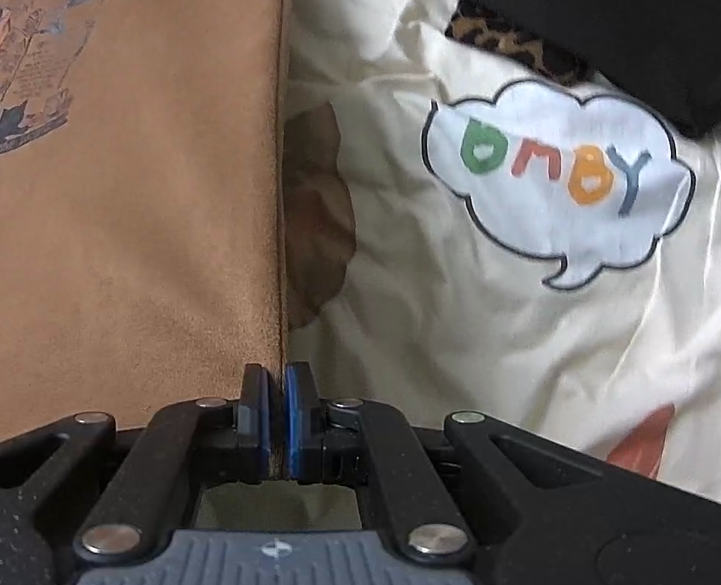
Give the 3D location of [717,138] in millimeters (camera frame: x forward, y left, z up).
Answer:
(321, -254, 98)

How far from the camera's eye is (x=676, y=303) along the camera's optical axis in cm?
31.7

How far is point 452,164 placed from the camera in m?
0.344

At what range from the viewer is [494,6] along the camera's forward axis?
0.332 metres

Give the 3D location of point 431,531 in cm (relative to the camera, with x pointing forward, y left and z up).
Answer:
(6.2, -0.9, -2.8)

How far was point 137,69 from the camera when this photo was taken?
0.391 metres

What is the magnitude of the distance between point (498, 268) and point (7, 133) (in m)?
0.412

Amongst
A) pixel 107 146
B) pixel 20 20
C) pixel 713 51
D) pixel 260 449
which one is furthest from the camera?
pixel 20 20

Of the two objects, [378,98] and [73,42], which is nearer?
[378,98]

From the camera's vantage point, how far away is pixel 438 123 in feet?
1.132

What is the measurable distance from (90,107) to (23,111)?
0.079 m

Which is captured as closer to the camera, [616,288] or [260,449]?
[260,449]

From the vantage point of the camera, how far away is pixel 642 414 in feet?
1.005

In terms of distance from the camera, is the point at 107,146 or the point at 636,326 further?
the point at 107,146

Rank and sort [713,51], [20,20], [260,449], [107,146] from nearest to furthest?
1. [260,449]
2. [713,51]
3. [107,146]
4. [20,20]

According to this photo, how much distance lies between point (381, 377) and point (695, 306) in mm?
209

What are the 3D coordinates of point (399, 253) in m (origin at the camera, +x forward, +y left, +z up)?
(0.347, -0.025, 0.024)

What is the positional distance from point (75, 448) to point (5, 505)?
1.9 centimetres

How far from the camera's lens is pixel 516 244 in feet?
1.100

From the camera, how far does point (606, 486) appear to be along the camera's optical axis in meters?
0.070

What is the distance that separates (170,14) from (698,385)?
47.8cm

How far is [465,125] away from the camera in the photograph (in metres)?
0.338

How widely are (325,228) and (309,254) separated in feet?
0.064
